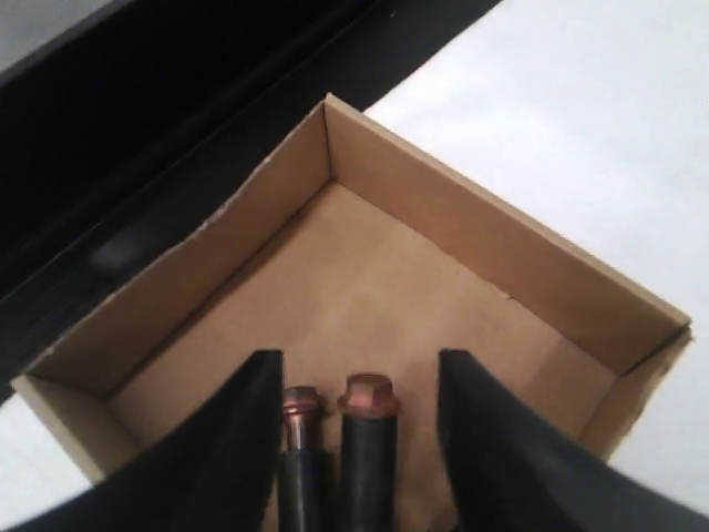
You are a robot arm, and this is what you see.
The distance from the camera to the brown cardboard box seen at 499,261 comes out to 20.6 cm.
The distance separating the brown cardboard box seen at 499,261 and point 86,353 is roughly 14.8 cm.
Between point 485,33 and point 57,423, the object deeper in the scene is point 485,33.
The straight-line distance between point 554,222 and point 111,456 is 18.9 cm.
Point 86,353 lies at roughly 18.4 cm from the camera.
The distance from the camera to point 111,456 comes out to 17.0 cm.
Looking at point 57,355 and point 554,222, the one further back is point 554,222.
